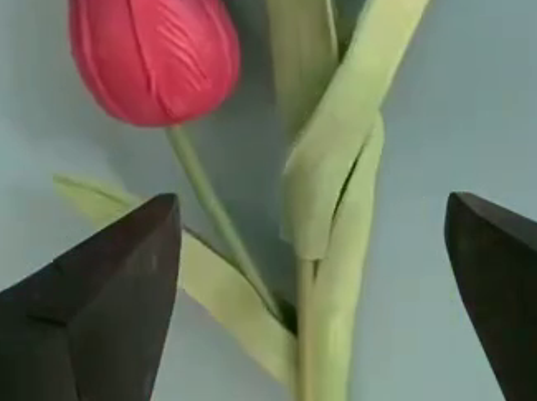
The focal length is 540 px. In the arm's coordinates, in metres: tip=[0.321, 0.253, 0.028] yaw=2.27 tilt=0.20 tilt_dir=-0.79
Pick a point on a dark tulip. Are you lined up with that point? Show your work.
Dark tulip: at (149, 15)
Where the gripper would land: (331, 195)
Offset right in the image ≈ -0.034 m
Offset up in the image ≈ 0.039 m
Image right, in the arm's axes = (cos(yaw), sin(yaw)) = (cos(2.27), sin(2.27)) = (-0.644, 0.765)
Image up, in the arm's axes = (-sin(yaw), cos(yaw)) = (-0.765, -0.644)
Move = offset right * image right + offset up * image up = -0.034 * (-0.644, 0.765) + 0.039 * (-0.765, -0.644) = (-0.008, -0.051) m
Target = tip + move = (0.321, 0.253) + (-0.008, -0.051) = (0.313, 0.202) m
Distance to move = sqrt((-0.008)^2 + (-0.051)^2) = 0.052 m
Lined up (within 0.02 m)? 0.052 >= 0.02, so no
